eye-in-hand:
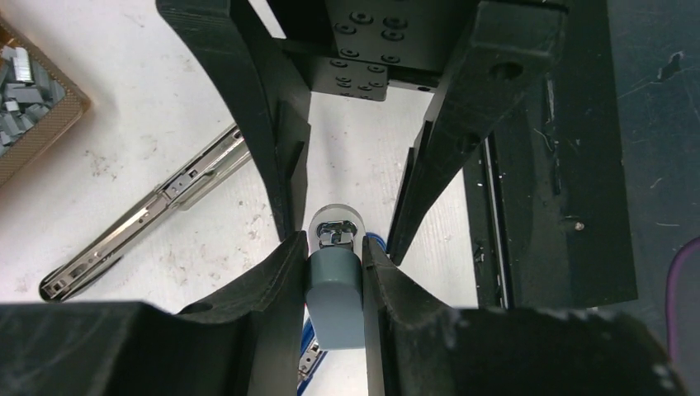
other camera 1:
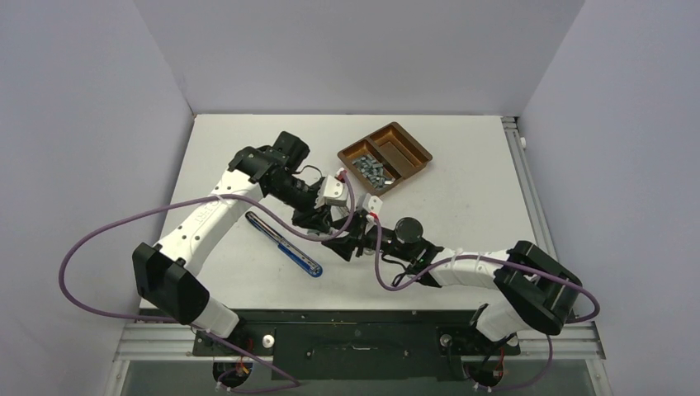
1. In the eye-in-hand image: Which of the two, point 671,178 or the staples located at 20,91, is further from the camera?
point 671,178
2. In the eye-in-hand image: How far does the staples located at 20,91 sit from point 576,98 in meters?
0.526 meters
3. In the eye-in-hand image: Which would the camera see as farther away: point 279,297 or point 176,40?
point 176,40
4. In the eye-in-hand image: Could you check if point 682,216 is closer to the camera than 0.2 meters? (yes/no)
no
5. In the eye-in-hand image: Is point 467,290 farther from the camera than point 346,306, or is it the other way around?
point 467,290
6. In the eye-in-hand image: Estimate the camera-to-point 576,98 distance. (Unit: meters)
0.360 meters
